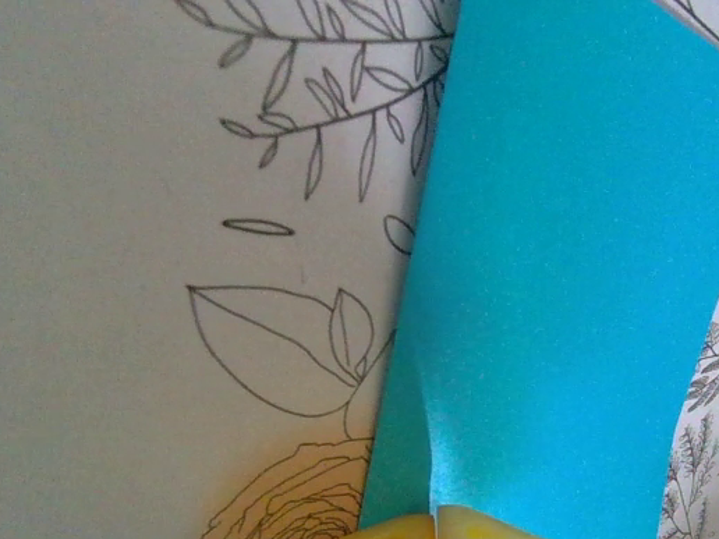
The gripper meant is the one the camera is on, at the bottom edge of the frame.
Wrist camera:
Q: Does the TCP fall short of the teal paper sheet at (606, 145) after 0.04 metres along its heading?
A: no
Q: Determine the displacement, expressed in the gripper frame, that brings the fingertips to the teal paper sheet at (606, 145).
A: 2.8 centimetres to the right, 6.1 centimetres up and 2.3 centimetres forward
